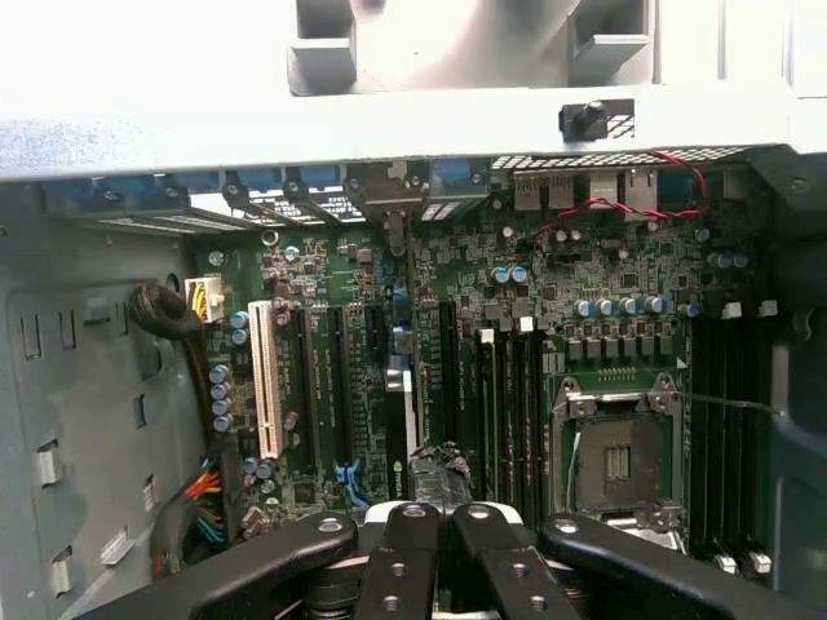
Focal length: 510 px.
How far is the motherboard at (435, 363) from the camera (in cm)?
28.9
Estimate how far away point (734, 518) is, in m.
0.297
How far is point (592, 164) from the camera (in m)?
0.242
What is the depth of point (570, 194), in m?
0.264
